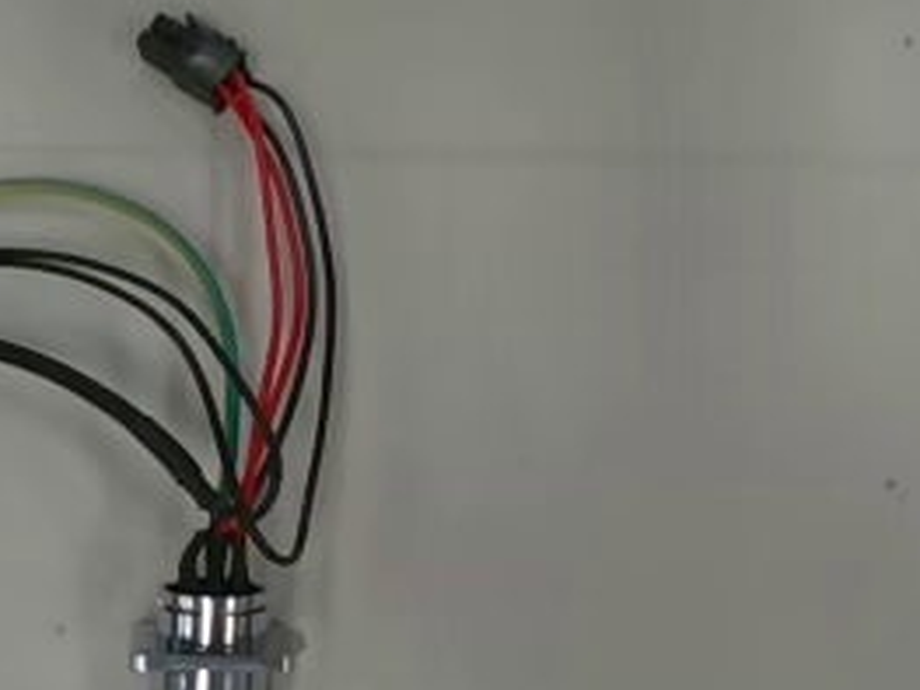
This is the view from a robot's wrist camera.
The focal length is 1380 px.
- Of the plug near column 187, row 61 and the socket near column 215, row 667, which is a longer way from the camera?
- the plug
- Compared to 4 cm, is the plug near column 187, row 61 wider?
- no
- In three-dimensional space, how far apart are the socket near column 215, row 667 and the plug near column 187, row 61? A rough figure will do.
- 0.14 m
